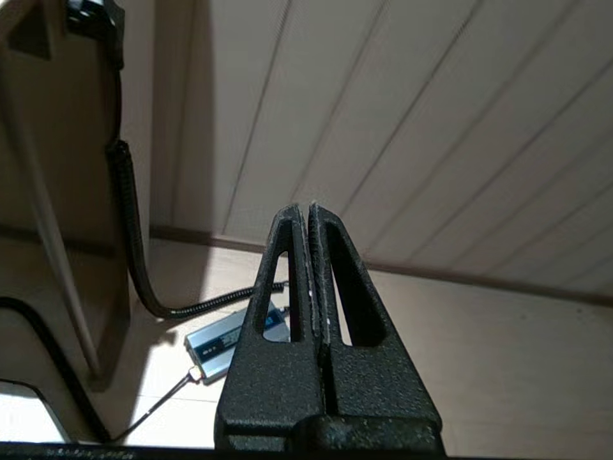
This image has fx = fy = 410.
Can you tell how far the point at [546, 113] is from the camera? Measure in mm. The point at [546, 113] is at a depth of 713 mm.
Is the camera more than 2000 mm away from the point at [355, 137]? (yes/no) no
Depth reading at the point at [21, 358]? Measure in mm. Relative to the camera, the point at [21, 358] sits at a depth of 784 mm.
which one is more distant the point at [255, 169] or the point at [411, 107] For the point at [255, 169] versus the point at [411, 107], the deeper object is the point at [255, 169].
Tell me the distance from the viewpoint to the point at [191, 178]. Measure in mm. The distance from the camera to the point at [191, 178] is 832 mm.
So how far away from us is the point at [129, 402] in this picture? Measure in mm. Seen from the camera, the point at [129, 402] lies at a depth of 789 mm.
